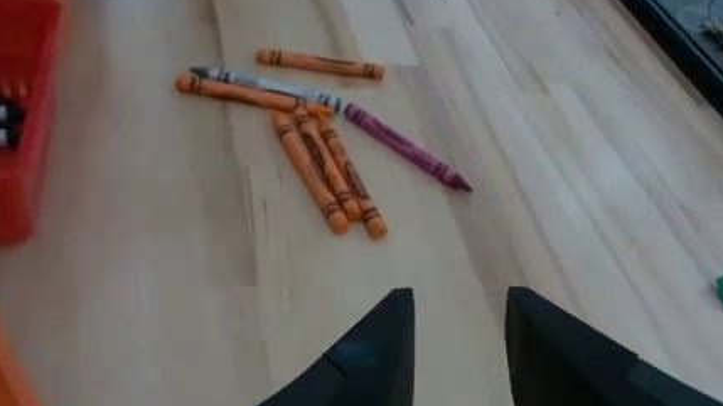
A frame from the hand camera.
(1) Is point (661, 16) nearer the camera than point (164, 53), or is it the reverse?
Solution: Point (164, 53).
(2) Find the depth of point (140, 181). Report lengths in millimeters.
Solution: About 284 millimetres.
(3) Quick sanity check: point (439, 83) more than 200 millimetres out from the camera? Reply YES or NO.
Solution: YES.
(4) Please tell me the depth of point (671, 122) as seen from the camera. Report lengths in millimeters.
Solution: About 410 millimetres.
